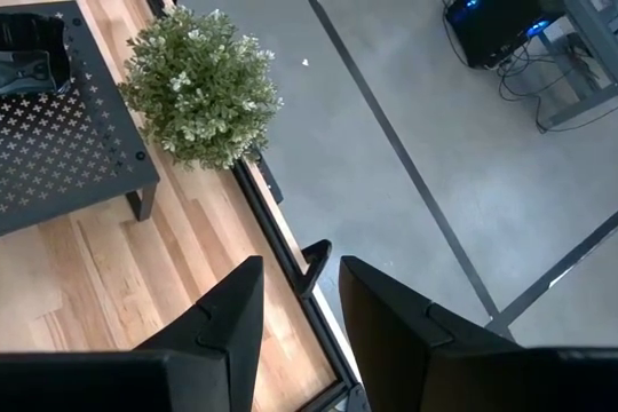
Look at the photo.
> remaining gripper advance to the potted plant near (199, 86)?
I'd say 13.2 in.
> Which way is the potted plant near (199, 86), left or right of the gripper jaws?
That's left.
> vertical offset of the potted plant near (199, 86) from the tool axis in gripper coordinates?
Go 1.4 in up.
